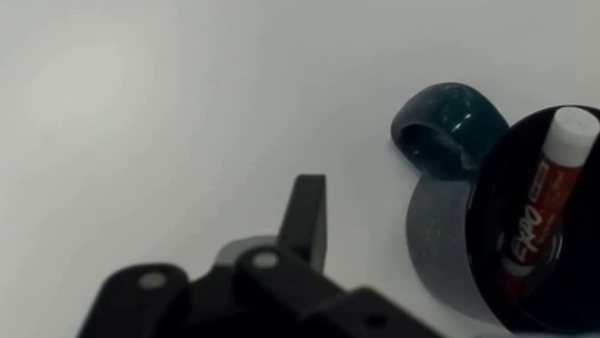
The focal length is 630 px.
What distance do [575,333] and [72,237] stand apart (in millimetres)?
225

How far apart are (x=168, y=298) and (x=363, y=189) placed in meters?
0.231

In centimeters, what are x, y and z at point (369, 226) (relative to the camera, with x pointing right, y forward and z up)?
(3.7, 32.9, -3.0)

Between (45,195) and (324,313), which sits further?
(45,195)

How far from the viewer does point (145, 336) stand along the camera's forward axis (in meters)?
0.098

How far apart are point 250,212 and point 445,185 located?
0.098 m

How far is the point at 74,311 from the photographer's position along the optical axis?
30.5cm

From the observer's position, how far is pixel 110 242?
0.310m

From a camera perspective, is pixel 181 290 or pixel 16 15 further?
pixel 16 15

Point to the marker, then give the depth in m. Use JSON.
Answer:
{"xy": [550, 198], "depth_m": 0.257}

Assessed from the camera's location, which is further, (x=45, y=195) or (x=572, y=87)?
(x=572, y=87)

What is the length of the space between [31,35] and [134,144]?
7.0 cm

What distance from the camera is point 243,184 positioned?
1.057 feet

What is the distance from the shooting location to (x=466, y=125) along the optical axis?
0.262 metres

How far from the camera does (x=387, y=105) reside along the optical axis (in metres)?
0.337

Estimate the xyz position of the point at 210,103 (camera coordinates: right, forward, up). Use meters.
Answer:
(-0.044, 0.323, 0.033)

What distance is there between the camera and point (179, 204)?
316 mm

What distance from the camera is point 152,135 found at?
1.042 feet
